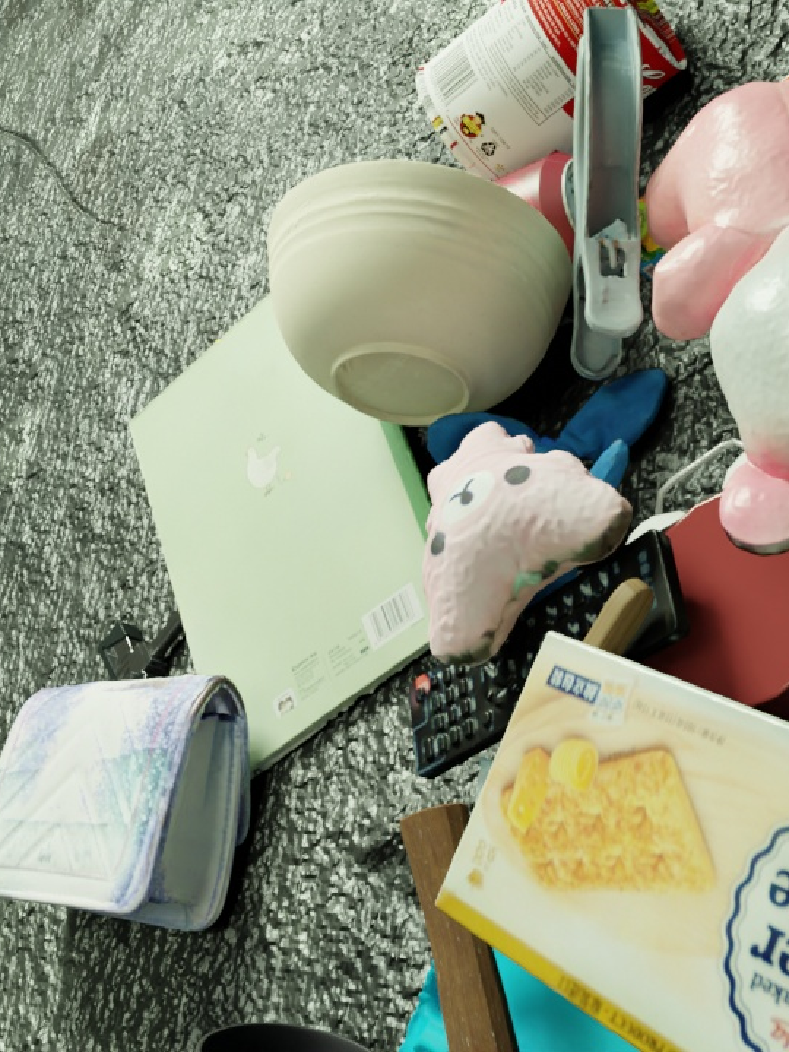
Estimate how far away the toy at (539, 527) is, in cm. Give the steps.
Edge pixels: (429, 650), (616, 489)
Actual size parallel to the image plane ≈ 10.0 cm
Size in the image = √((616 - 429)² + (650 - 489)²) = 247 px
Focal length ≈ 1340 px
Depth = focal length × actual size / size in the image = 1340 × 10.0 / 247 = 54.3 cm
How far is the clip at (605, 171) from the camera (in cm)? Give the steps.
Edge pixels: (603, 7), (605, 378)
Actual size parallel to the image plane ≈ 16.3 cm
Size in the image = √((605 - 603)² + (378 - 7)²) = 371 px
Depth = focal length × actual size / size in the image = 1340 × 16.3 / 371 = 58.9 cm
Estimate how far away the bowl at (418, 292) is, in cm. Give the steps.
Edge pixels: (268, 289), (570, 289)
Actual size parallel to the image plane ≈ 14.5 cm
Size in the image = 570 - 268 = 302 px
Depth = focal length × actual size / size in the image = 1340 × 14.5 / 302 = 64.3 cm
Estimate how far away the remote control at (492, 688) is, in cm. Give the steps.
Edge pixels: (410, 725), (678, 575)
Actual size parallel to the image plane ≈ 12.5 cm
Size in the image = √((678 - 410)² + (725 - 575)²) = 307 px
Depth = focal length × actual size / size in the image = 1340 × 12.5 / 307 = 54.6 cm
